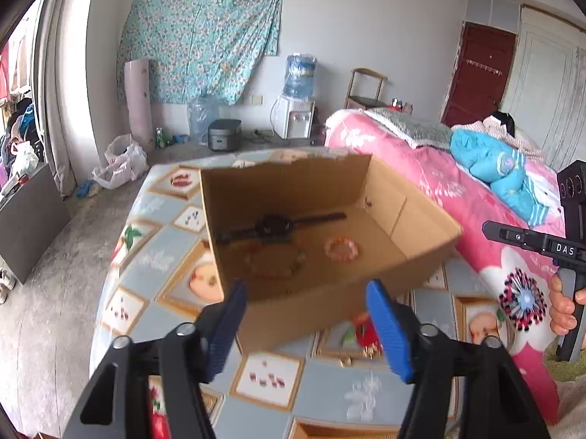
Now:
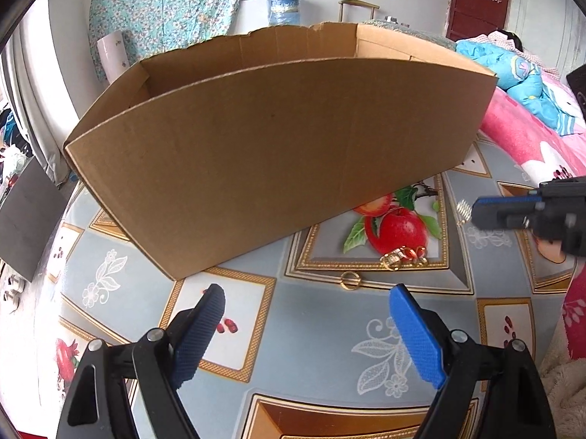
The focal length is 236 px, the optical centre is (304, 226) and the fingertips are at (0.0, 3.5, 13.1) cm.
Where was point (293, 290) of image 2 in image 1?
[315, 365]
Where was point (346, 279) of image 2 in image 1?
[344, 361]
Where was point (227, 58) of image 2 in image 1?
[271, 181]
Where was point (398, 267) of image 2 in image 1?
[372, 356]
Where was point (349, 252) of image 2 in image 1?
[346, 346]
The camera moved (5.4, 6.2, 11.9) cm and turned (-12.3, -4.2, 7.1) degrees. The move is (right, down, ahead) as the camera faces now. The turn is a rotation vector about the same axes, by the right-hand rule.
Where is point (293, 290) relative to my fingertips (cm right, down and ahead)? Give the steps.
Match in image 1: (315, 365)
Lens distortion: too large to triangulate
Depth ≈ 14.5 cm
Right of the camera ≈ -0.7 cm
Down from the camera ≈ 4.1 cm
Offset = (right, down, depth) − fingertips = (-0.7, 4.1, 14.5) − (0.0, 3.5, 13.1) = (-0.7, 0.6, 1.4) cm
Would closing now pinch that exact spot? maybe
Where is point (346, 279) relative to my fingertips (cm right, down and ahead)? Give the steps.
Match in image 1: (344, 361)
Lens distortion: too large to triangulate
Depth ≈ 14.8 cm
Right of the camera = (x − centre x) × depth ÷ focal length = (346 − 304) × 14.8 ÷ 236 = 2.6 cm
Down from the camera = (y − centre y) × depth ÷ focal length = (279 − 226) × 14.8 ÷ 236 = 3.3 cm
Offset = (right, down, depth) − fingertips = (2.6, 3.3, 14.8) − (0.0, 3.5, 13.1) = (2.6, -0.2, 1.7) cm
Would closing now pinch that exact spot? no
